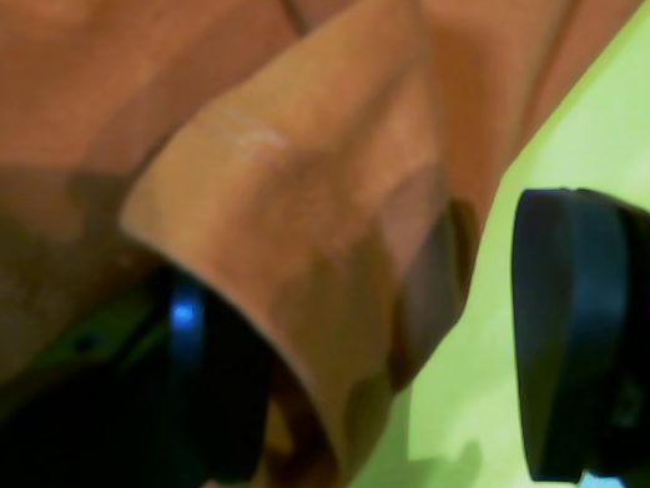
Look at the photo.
Could you estimate how far point 636,90 is from the camera? Measure in cm. Return JSON.
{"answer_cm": 17.6}
I need to know which is nearer the camera, point 33,90 or point 579,180. Return JSON.
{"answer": "point 33,90"}
Depth reading at point 82,156? Measure in cm. Return JSON.
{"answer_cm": 12.8}
Is point 559,101 nearer than 38 cm to the camera or not? Return JSON.
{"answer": true}
What is the Euclidean distance between point 559,101 and point 636,90? Measure in cm. Return JSON.
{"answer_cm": 2.9}
Point 495,424 is how far from the camera? Measure in cm. Return JSON.
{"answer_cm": 18.3}
What's the camera depth reading for point 485,241? Measure in cm. Return JSON.
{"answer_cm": 16.9}
How far from point 33,90 is point 485,241? Measure in cm. Return JSON.
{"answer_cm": 10.4}
